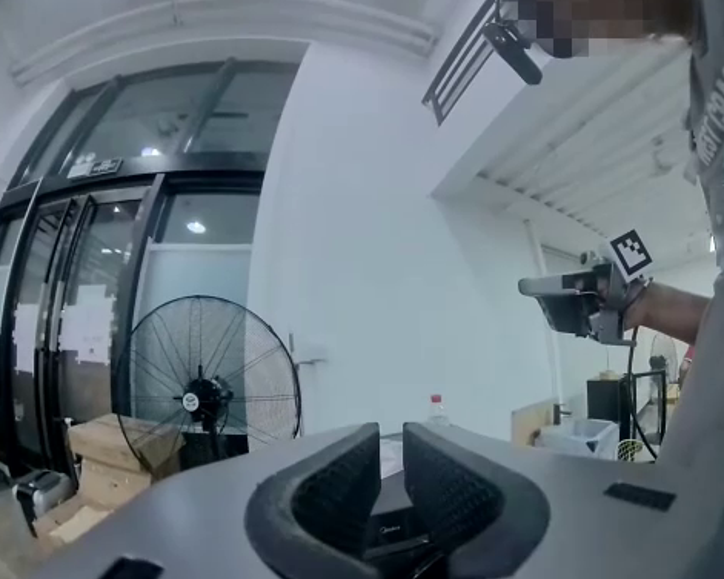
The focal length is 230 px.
- line length pixel column 331, row 395 to the machine near column 394, row 524: 0.79 m.
- front-most of the machine near column 394, row 524, pixel column 421, row 311: The machine near column 394, row 524.
- pixel column 417, row 243 to pixel column 421, row 311 straight line: 0.46 m.
- pixel column 583, row 444 observed depth: 0.89 m.
